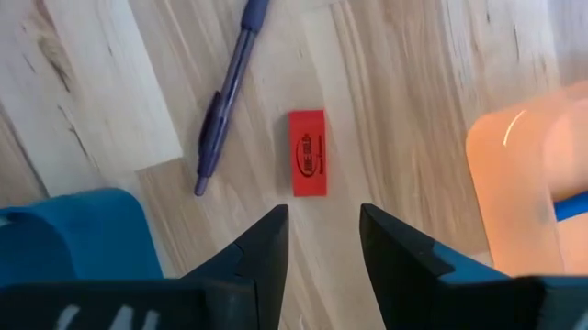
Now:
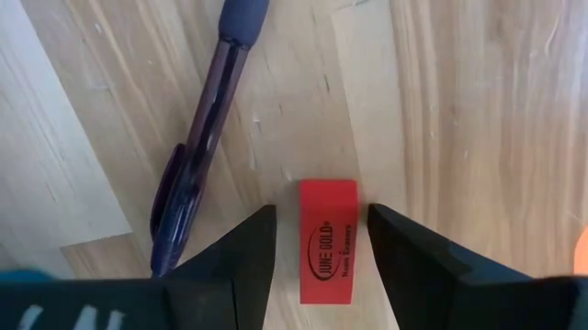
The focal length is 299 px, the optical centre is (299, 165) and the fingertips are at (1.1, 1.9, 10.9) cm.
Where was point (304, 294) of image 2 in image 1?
[296, 189]
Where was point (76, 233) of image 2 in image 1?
[147, 158]
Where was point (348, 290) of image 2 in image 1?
[324, 184]
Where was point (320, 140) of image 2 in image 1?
[299, 87]
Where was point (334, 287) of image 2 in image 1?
[315, 182]
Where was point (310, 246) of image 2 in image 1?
[297, 152]
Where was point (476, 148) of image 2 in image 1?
[391, 85]
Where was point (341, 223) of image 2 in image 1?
[315, 134]
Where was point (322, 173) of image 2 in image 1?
[302, 107]
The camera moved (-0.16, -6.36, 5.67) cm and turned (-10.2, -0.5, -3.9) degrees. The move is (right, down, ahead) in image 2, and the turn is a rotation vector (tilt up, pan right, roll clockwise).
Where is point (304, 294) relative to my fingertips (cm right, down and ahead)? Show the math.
In image 1: (296, 189)
Lens distortion: small
Corrected for the turn = (296, 189) rotated by (10.2, 0.5, 3.9) degrees = (299, 135)
Disparity in y = 135 - 294 = -159 px
Pixels from centre = 135 - 165 = -30 px
Depth = (focal length * move down - pixels from centre * move ahead) / disparity = (299 * (-6.36) - (-30) * 5.67) / (-159) = (-1901.64 - (-170.1)) / (-159) = -1731.54 / (-159) = 10.9 cm
Right of the camera = (x - centre x) * depth / focal length = (304 - 299) * 10.9 / 299 = 0.2 cm
Down from the camera = (y - centre y) * depth / focal length = (294 - 165) * 10.9 / 299 = 4.7 cm
Offset = (right, down, depth) - fingertips = (0.2, 4.7, 10.9) - (1.1, 1.9, 10.9) = (-0.9, 2.8, 0.0) cm
Would closing now pinch that exact spot? no
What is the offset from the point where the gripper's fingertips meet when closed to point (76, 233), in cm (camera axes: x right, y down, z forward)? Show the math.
In image 1: (147, 158)
Lens distortion: small
Corrected for the turn = (147, 158) rotated by (10.2, 0.5, 3.9) degrees = (149, 94)
Disparity in y = 94 - 233 = -139 px
Pixels from centre = 94 - 165 = -71 px
Depth = (focal length * move down - pixels from centre * move ahead) / disparity = (299 * (-6.36) - (-71) * 5.67) / (-139) = (-1901.64 - (-402.57)) / (-139) = -1499.07 / (-139) = 10.8 cm
Right of the camera: about -8.2 cm
Down from the camera: about 2.5 cm
Offset = (right, down, depth) - fingertips = (-8.2, 2.5, 10.8) - (1.1, 1.9, 10.9) = (-9.3, 0.6, -0.1) cm
Would closing now pinch that exact spot? no
